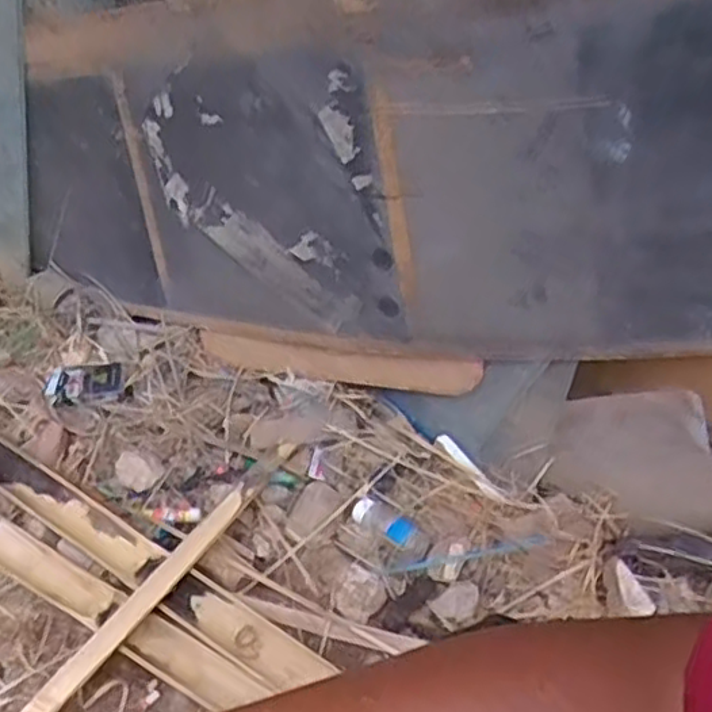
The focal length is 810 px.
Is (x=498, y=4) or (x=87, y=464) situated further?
(x=87, y=464)

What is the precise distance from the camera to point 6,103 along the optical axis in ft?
4.175

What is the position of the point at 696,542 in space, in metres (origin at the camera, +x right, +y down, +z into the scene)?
(0.376, 0.206, 0.899)

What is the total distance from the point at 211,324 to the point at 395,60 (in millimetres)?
516

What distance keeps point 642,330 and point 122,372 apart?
0.728 metres

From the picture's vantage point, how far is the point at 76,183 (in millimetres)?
1256

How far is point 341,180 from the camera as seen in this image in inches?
36.16

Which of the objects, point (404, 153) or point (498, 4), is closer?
point (498, 4)

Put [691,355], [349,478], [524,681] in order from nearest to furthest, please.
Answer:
[524,681]
[691,355]
[349,478]

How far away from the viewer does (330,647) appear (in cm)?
88.3

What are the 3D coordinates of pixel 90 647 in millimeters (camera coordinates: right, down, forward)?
(-281, 308, 847)

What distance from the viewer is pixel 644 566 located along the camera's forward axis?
0.896 m

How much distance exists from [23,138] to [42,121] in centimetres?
6.3

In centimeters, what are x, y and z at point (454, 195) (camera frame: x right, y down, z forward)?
(10.5, -17.2, 87.0)

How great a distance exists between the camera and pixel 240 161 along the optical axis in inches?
39.46

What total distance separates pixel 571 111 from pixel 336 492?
52.0cm

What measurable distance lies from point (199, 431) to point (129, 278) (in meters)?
0.332

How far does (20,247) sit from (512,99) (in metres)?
0.937

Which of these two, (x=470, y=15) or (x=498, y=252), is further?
(x=498, y=252)

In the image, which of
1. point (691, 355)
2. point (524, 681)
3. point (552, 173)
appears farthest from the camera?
point (691, 355)

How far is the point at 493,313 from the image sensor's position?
929 millimetres

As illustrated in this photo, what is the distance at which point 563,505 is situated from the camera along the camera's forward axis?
3.191 feet

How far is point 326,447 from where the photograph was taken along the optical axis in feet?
3.374
